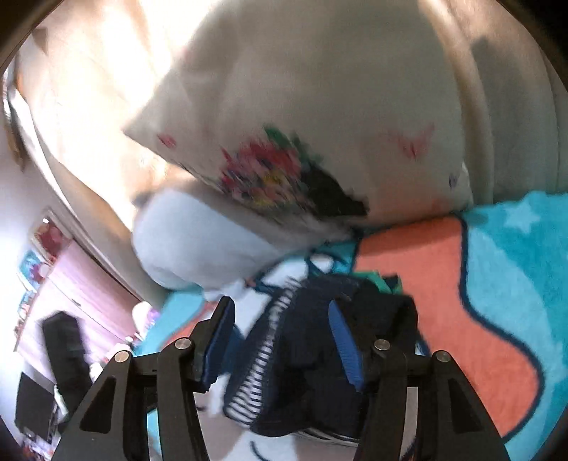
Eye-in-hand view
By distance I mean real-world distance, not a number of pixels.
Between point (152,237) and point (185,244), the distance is 8.8 cm.
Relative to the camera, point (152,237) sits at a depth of 33.5 cm.
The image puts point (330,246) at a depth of 28.7 cm.
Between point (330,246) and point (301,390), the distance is 19.6 cm.
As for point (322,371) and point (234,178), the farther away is point (234,178).
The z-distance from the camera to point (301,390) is 12.4 cm.
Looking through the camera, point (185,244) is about 30.5 cm away.
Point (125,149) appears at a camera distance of 31.7 cm.
